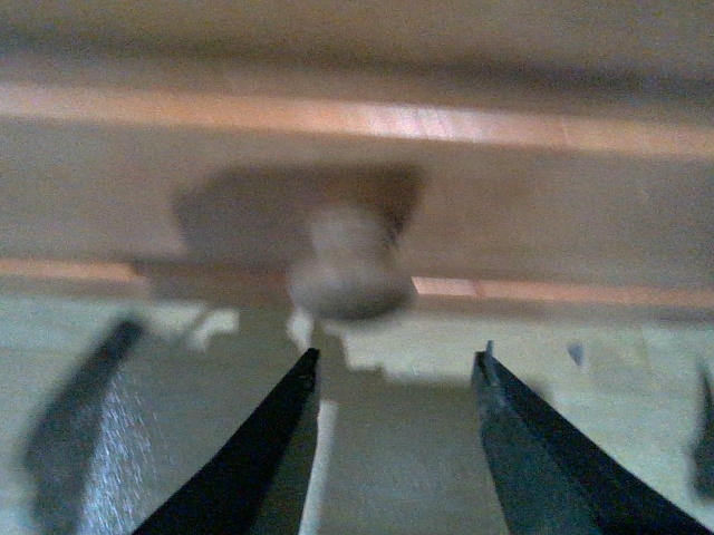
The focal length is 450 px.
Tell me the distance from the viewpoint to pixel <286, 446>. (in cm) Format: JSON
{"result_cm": 7.4}
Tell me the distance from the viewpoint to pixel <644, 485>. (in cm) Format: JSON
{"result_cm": 6.1}
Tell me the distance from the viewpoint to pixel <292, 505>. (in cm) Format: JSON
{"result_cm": 8.6}
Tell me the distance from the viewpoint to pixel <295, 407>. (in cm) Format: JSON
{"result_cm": 8.2}
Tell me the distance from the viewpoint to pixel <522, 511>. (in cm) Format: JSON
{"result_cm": 8.2}
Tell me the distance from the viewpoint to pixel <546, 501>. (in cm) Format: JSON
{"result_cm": 7.4}
